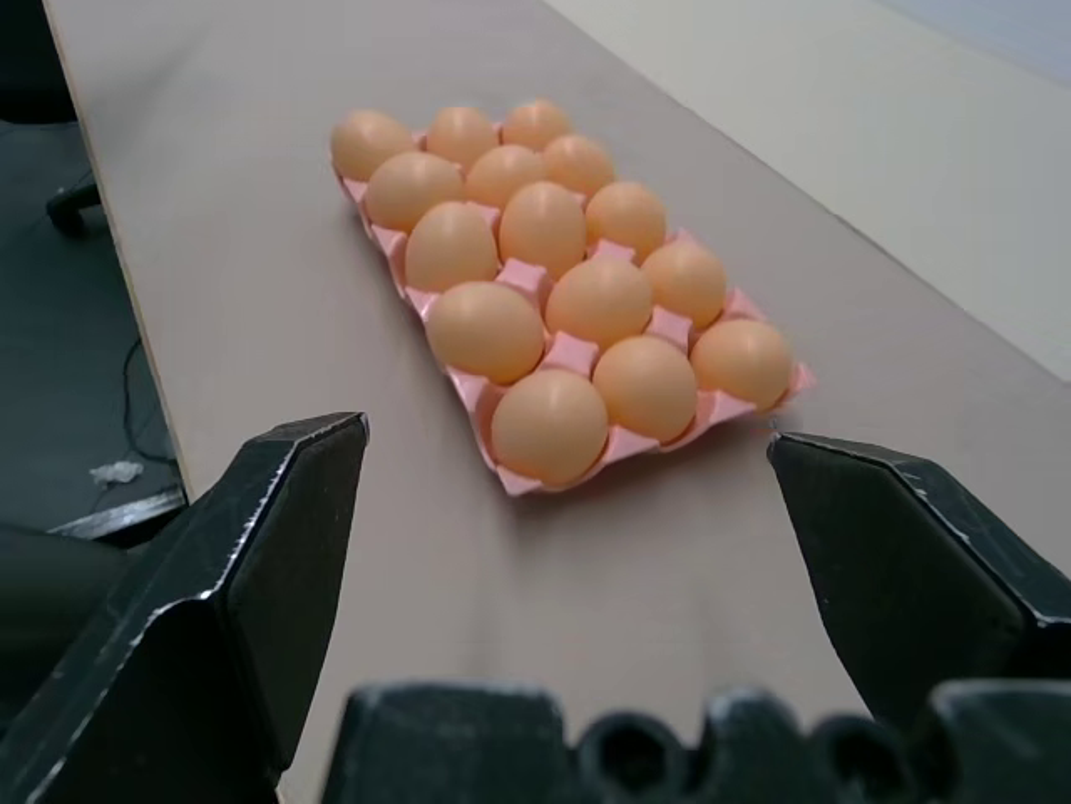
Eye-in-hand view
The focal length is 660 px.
Query: How far is the egg @ 548,422 from where the picture was taken? (in centimetres) Tell me briefly.
Result: In this image, the depth of the egg @ 548,422 is roughly 22.0 centimetres.
Query: Grasp planning: width of the egg @ 548,422? (in centimetres) Tell me briefly.
Result: A gripper closing on the egg @ 548,422 needs an opening of about 3.9 centimetres.
